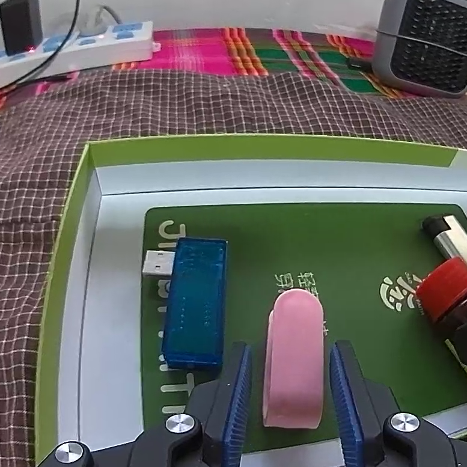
Suppose the grey heater stays put and the power strip is blown toward it. Would the power strip drift to the right in the photo?
[A] yes
[B] no
-> A
If this photo were flipped left-to-right, would the blue USB block at pixel [193, 342] be to the right or left of the grey heater?
[A] left
[B] right
-> B
If a loop walks image rows from top to bottom, which of the blue USB block at pixel [193, 342] or the grey heater does it hit first?
[A] the blue USB block
[B] the grey heater
-> B
With x increasing rightward, is the step dx from the power strip to the image centre positive?
[A] no
[B] yes
-> B
